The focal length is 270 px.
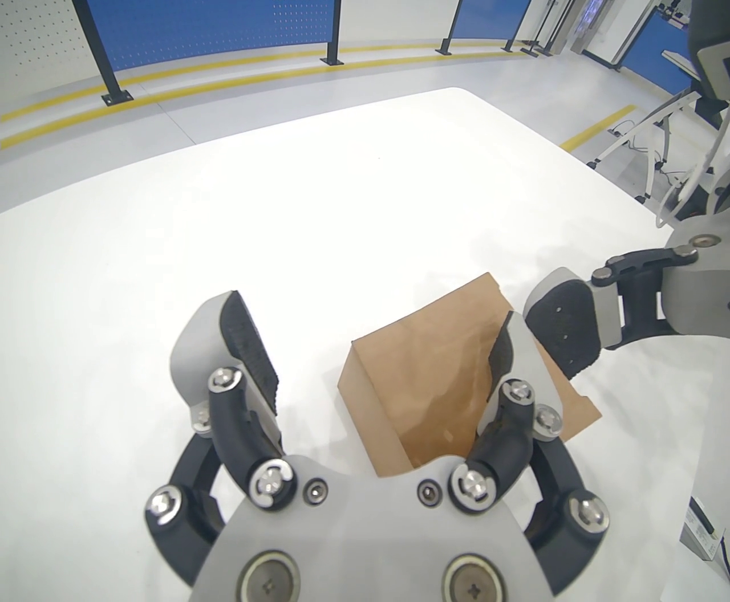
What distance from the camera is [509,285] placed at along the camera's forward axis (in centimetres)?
28.3

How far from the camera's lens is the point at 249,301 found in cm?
22.4

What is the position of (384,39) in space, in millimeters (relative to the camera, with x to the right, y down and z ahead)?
(97, -2238, 2216)

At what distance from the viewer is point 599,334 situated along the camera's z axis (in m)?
0.13

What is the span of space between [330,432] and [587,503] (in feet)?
0.49

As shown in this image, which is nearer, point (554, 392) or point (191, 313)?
point (554, 392)

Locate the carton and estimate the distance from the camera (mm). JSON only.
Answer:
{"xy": [422, 370], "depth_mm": 127}

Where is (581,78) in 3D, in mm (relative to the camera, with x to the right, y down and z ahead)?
(2887, -3095, 3454)

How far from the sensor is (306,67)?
1.91m

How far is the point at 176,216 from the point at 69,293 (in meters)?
0.11

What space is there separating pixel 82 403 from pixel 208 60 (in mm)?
2426

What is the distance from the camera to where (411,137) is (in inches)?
16.04

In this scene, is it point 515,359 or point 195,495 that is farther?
point 515,359

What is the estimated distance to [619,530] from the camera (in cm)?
17.7

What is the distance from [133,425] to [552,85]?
4.37 meters

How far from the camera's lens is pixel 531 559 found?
49 millimetres

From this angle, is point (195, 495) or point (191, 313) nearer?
point (195, 495)

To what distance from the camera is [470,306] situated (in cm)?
13.4
